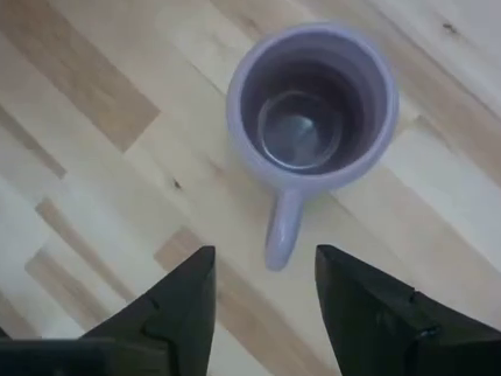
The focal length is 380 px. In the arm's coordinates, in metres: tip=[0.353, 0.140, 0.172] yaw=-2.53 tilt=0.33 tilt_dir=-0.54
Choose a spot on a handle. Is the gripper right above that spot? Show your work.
Handle: at (281, 228)
Spot straight below the gripper: (274, 219)
Offset right in the picture ~ 0.003 m
Offset up in the picture ~ -0.005 m
Picture right, in the arm's axes = (cos(yaw), sin(yaw)) = (cos(-2.53), sin(-2.53)) = (-0.819, -0.574)
Picture up, in the arm's axes = (-sin(yaw), cos(yaw)) = (0.574, -0.819)
Move = offset right * picture right + offset up * picture up = 0.003 * (-0.819, -0.574) + (-0.005) * (0.574, -0.819) = (-0.005, 0.002) m
New position = tip + move = (0.353, 0.140) + (-0.005, 0.002) = (0.348, 0.142) m
Length of the move = sqrt((-0.005)**2 + 0.002**2) = 0.005 m
Lined up (within 0.02 m)? 0.005 < 0.02, so yes
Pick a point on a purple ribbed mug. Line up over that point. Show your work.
Purple ribbed mug: at (313, 108)
Spot straight below the gripper: (274, 219)
Offset right in the picture ~ 0.026 m
Offset up in the picture ~ 0.072 m
Picture right, in the arm's axes = (cos(yaw), sin(yaw)) = (cos(-2.53), sin(-2.53)) = (-0.819, -0.574)
Picture up, in the arm's axes = (-sin(yaw), cos(yaw)) = (0.574, -0.819)
Move = offset right * picture right + offset up * picture up = 0.026 * (-0.819, -0.574) + 0.072 * (0.574, -0.819) = (0.020, -0.074) m
New position = tip + move = (0.353, 0.140) + (0.020, -0.074) = (0.373, 0.066) m
Length of the move = sqrt(0.020**2 + (-0.074)**2) = 0.077 m
Lined up already (within 0.02 m)? 0.077 >= 0.02, so no
